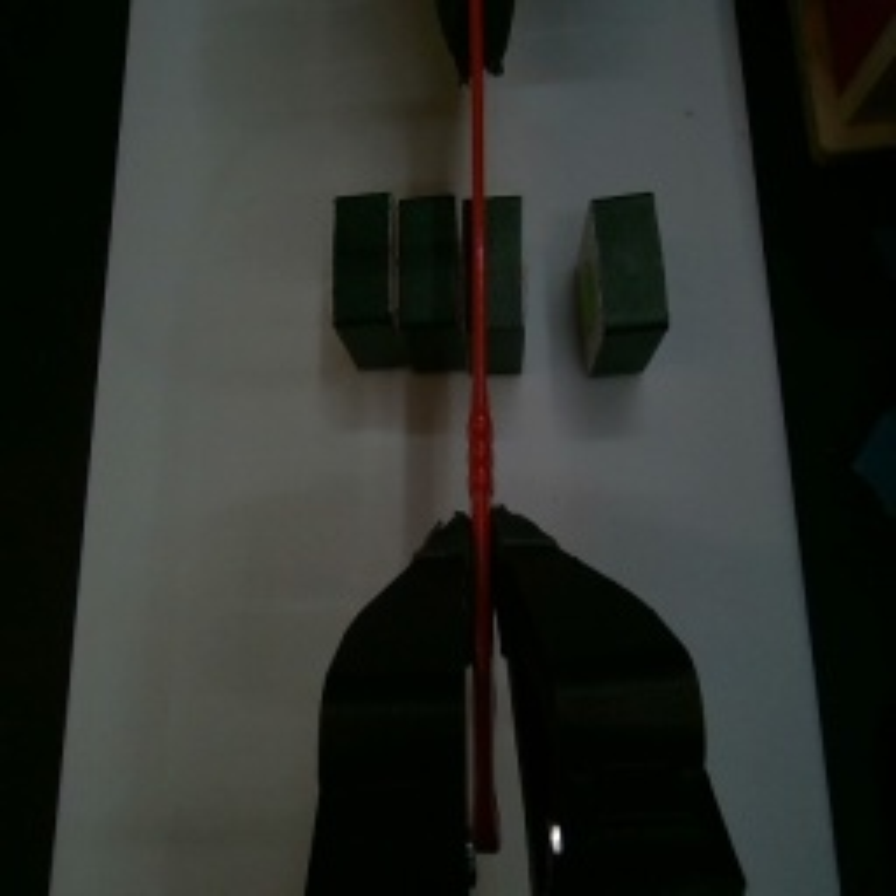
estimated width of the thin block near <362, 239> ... 18 mm.
